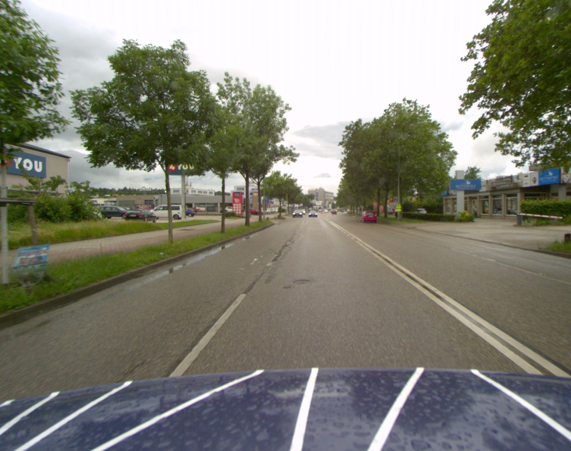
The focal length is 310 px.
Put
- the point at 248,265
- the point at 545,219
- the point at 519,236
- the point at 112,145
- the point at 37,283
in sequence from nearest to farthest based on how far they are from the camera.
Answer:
the point at 37,283
the point at 248,265
the point at 112,145
the point at 519,236
the point at 545,219

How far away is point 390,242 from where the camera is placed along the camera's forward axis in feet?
48.2

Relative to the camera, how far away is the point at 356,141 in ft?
127

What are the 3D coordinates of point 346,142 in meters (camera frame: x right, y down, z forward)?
(8.31, -11.07, 40.46)

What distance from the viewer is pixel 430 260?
9585mm

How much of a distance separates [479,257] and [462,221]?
81.9 feet

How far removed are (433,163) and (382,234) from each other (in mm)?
18190

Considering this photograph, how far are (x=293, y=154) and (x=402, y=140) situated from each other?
40.0ft

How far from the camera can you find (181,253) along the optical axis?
11944 millimetres

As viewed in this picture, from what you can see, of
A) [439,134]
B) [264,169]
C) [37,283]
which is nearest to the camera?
[37,283]

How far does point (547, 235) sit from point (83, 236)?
972 inches

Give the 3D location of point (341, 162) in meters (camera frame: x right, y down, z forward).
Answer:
(7.48, -8.18, 39.78)

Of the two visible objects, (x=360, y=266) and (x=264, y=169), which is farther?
(x=264, y=169)

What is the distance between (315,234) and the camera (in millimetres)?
20611

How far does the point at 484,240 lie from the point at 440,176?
19795mm

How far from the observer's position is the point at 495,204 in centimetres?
3868

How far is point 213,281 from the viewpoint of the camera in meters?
7.93

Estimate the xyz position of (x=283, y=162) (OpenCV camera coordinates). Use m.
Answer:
(0.00, -6.66, 32.74)

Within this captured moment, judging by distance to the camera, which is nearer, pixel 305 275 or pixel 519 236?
pixel 305 275

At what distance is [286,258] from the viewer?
10.9 meters

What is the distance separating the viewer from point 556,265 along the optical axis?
866cm

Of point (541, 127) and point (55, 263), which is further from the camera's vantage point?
point (541, 127)

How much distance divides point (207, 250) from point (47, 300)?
785cm
